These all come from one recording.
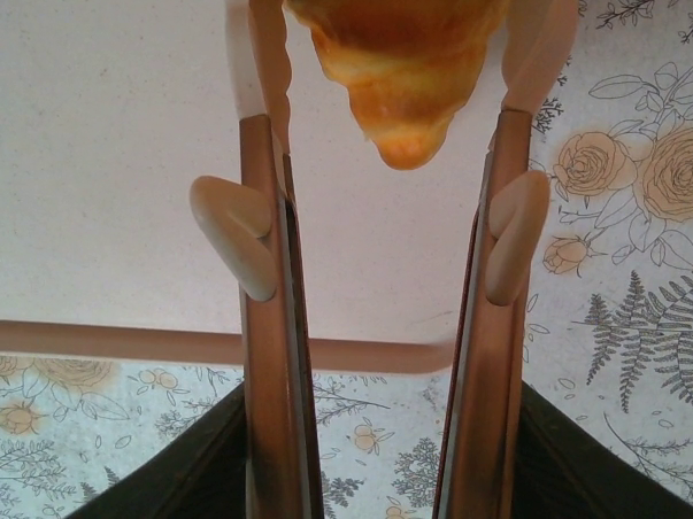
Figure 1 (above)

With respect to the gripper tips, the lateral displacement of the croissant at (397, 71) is 6 millimetres right.
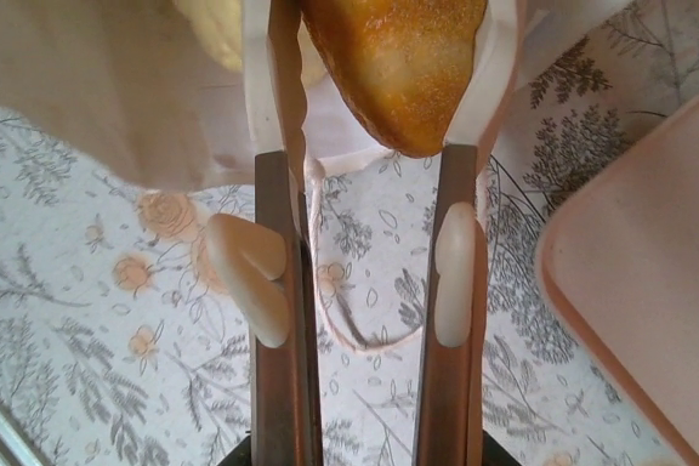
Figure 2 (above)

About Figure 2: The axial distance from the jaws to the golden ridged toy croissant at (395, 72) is 55 millimetres.
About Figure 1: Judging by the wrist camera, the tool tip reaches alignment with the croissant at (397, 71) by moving up.
